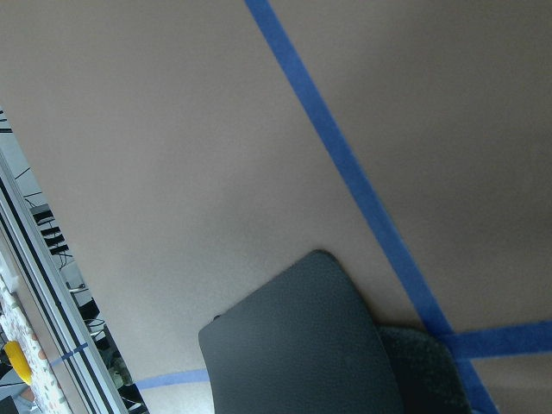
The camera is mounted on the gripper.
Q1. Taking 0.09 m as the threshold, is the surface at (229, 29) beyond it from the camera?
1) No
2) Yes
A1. 2

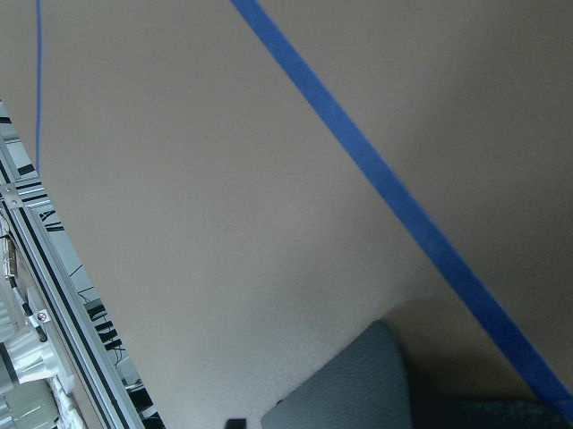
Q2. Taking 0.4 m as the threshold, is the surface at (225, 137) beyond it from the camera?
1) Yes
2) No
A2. 2

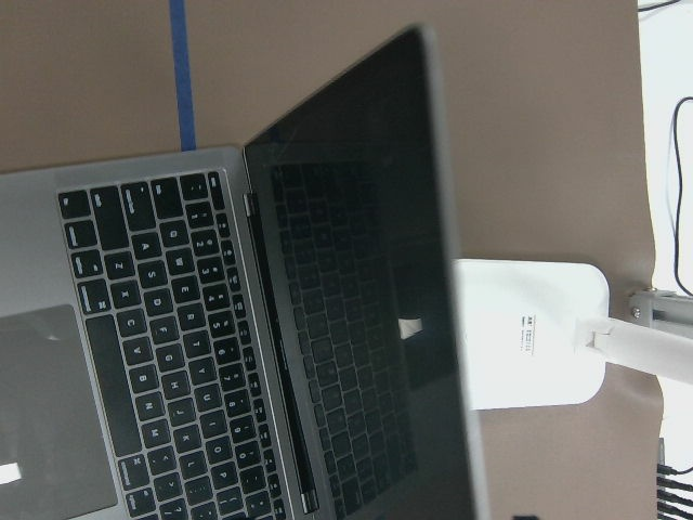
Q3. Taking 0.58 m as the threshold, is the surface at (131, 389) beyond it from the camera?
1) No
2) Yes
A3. 1

